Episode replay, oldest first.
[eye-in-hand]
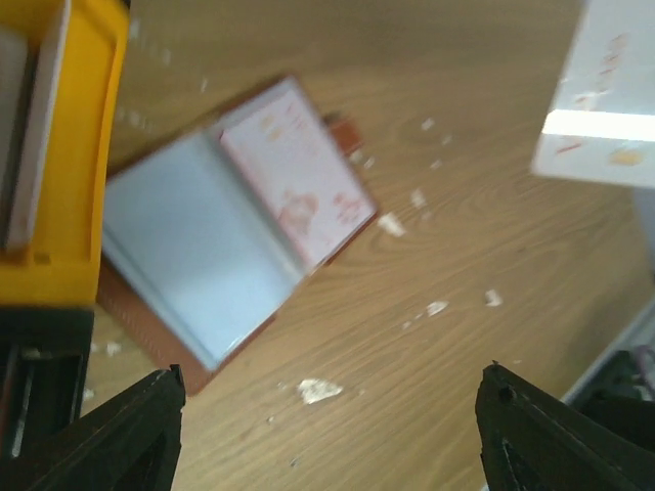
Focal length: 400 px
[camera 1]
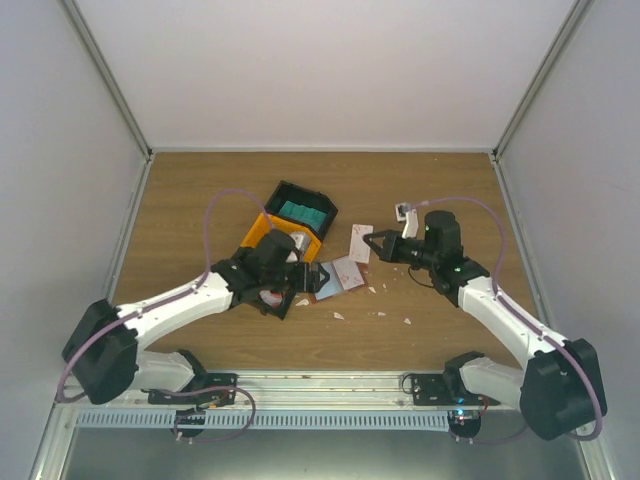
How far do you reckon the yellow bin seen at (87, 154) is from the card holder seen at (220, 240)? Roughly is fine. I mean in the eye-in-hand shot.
7 cm.
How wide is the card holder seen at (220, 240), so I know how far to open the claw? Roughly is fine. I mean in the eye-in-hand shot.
10 cm.
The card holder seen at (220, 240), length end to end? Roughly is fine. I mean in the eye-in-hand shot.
15 cm.
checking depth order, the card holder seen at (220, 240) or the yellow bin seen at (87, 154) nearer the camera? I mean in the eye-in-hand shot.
The yellow bin.
